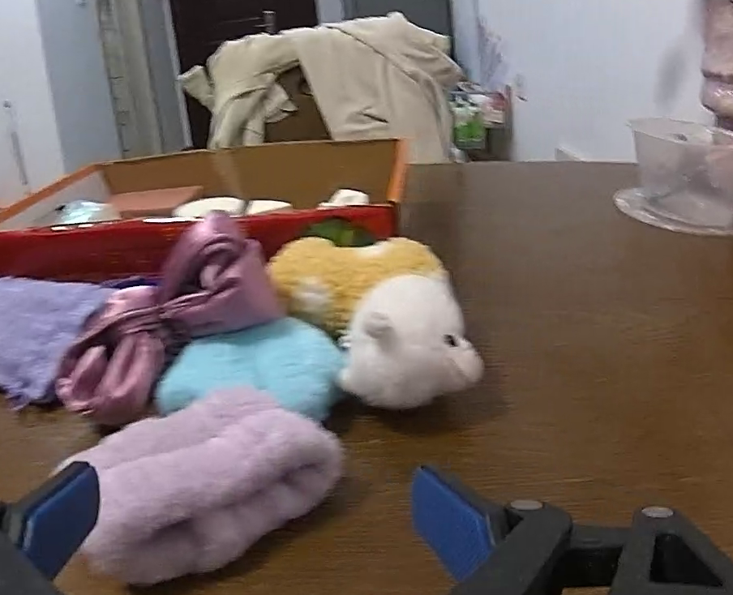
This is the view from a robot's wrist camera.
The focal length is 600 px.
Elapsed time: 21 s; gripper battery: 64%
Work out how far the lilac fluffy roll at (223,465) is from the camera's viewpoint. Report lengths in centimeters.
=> It's 20 centimetres away.
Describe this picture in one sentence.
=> A two-jawed gripper faces a brown table holding a plush toy, a shiny pink bow, several soft fabric items and an open red box, with a pale garment draped in the background.
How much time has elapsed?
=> 21 s
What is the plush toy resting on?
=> The brown table
